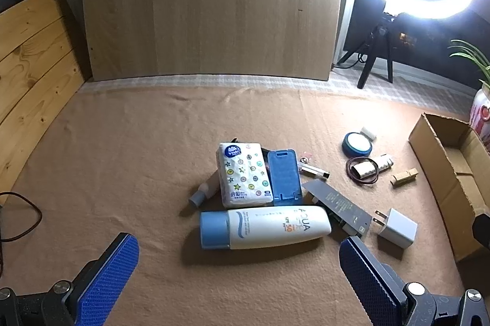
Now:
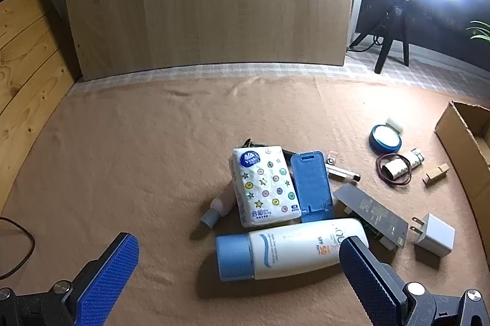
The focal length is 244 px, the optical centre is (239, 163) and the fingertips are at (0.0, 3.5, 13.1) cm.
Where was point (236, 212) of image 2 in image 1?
[219, 194]
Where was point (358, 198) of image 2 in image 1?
[326, 191]
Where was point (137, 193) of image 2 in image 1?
[139, 178]
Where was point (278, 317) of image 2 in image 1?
[249, 284]
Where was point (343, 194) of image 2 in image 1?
[312, 186]
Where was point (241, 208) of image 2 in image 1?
[222, 191]
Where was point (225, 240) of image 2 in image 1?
[207, 215]
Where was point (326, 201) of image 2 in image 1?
[296, 191]
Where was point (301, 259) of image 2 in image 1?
[270, 234]
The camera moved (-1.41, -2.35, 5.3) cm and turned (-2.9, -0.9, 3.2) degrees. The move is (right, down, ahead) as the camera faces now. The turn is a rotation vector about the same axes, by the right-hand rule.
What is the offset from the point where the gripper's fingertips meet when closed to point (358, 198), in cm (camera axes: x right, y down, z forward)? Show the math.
Same point in image 1: (326, 191)
Lens distortion: too large to triangulate
Depth by eye: about 24.2 cm
Right of the camera: about 13.0 cm
Down from the camera: about 3.8 cm
From the fingertips = (right, down, depth) - fingertips = (13.0, 3.8, 24.2) - (0.0, 3.5, 13.1) = (13.0, 0.3, 11.1) cm
Would the fingertips close on that exact spot? no
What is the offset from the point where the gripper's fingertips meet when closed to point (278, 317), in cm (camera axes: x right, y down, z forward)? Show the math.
Same point in image 1: (249, 284)
Lens distortion: too large to triangulate
Depth by eye: about 18.4 cm
Right of the camera: about 3.5 cm
Down from the camera: about 13.6 cm
From the fingertips = (right, down, depth) - fingertips = (3.5, 13.6, 18.4) - (0.0, 3.5, 13.1) = (3.5, 10.1, 5.3) cm
Would the fingertips close on that exact spot? no
